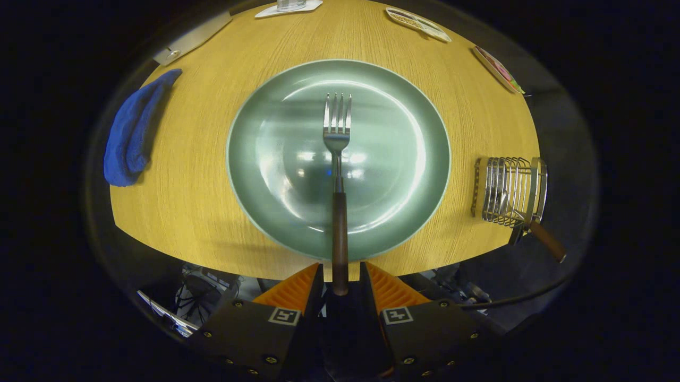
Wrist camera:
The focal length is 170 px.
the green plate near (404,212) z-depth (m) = 0.16
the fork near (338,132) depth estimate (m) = 0.13
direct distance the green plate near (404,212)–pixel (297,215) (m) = 0.10
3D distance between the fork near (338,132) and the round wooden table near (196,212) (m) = 0.17
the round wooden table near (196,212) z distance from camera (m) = 0.13
